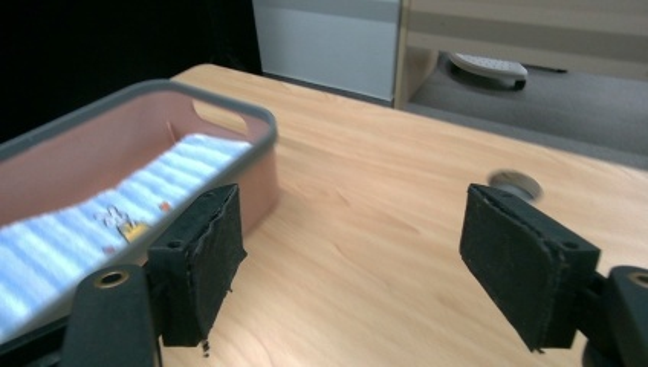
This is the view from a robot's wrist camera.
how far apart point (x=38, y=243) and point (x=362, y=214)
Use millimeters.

268 mm.

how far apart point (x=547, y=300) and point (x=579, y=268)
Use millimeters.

9 mm.

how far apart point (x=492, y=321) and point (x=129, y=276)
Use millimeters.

245 mm.

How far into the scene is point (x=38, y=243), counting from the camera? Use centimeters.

25.9 cm.

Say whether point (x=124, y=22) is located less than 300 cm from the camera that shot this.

Yes.

